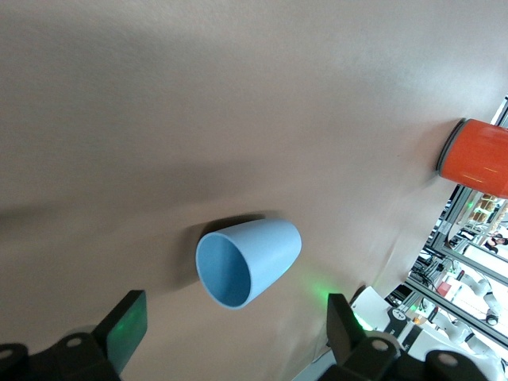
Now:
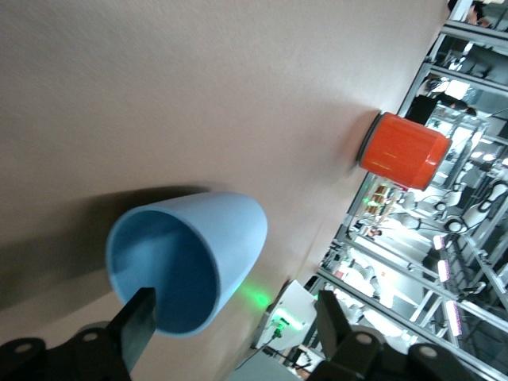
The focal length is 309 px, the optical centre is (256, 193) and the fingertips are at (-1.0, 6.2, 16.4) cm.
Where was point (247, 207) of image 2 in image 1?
[281, 230]
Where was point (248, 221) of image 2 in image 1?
[278, 242]
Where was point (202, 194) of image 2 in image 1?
[252, 221]
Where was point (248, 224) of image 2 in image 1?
[279, 243]
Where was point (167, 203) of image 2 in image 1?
[227, 231]
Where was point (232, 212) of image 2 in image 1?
[268, 235]
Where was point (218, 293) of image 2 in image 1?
[251, 286]
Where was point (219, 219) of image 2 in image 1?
[256, 241]
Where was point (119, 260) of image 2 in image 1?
[202, 263]
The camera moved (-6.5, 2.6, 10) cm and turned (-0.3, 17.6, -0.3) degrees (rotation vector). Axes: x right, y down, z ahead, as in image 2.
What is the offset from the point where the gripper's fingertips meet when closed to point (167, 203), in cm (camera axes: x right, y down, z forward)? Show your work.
In image 1: (227, 231)
Lens distortion: small
Without the rotation = (227, 231) rotated by (0.3, -17.6, 0.3) degrees = (125, 232)
Disparity in x = 125 - 167 = -42 px
Pixels from centre = 125 - 256 = -131 px
Depth = (focal length * move right - pixels from centre * move ahead) / disparity = (309 * (-6.5) - (-131) * 10) / (-42) = (-2008.5 - (-1310)) / (-42) = -698.5 / (-42) = 16.6 cm
Right of the camera = (x - centre x) * depth / focal length = (167 - 256) * 16.6 / 309 = -4.8 cm
Down from the camera = (y - centre y) * depth / focal length = (203 - 193) * 16.6 / 309 = 0.5 cm
From the fingertips = (right, down, depth) - fingertips = (-4.8, 0.5, 16.6) - (-1.0, 6.2, 16.4) = (-3.8, -5.7, 0.2) cm
If I closed now, would that point be between the fingertips? no
